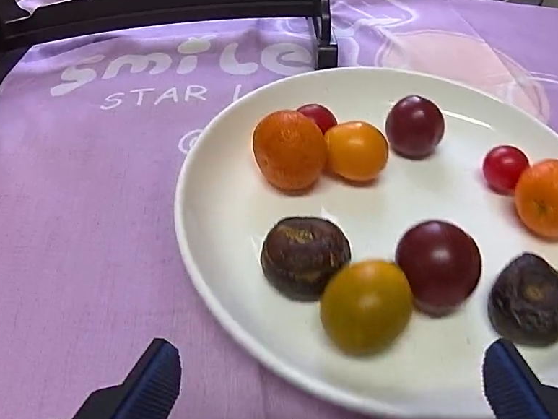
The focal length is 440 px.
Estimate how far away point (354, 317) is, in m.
0.17
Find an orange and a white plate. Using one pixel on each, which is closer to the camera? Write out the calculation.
Orange: at (291, 152), depth ≈ 23.2 cm
White plate: at (427, 381), depth ≈ 18.3 cm
Comparison: 18.3 < 23.2
Answer: white plate
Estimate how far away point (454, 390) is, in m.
0.18
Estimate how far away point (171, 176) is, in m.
0.26
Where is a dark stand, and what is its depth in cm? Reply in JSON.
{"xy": [10, 29], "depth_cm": 33.7}
